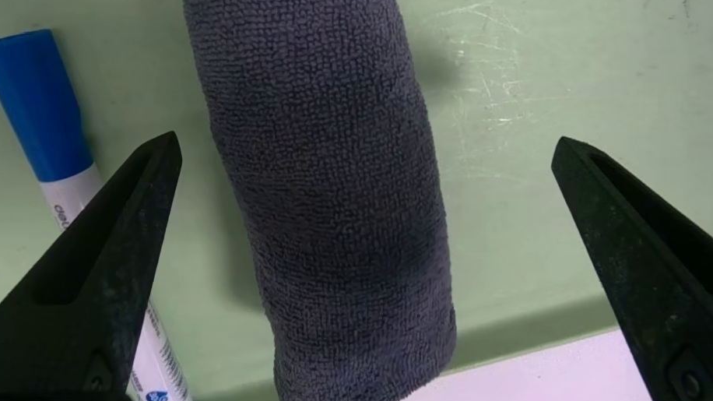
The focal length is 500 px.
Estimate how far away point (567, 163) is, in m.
0.117
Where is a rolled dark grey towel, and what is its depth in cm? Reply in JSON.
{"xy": [328, 195], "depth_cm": 11.2}
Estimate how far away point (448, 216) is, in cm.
17.4
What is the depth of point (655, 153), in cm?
17.4
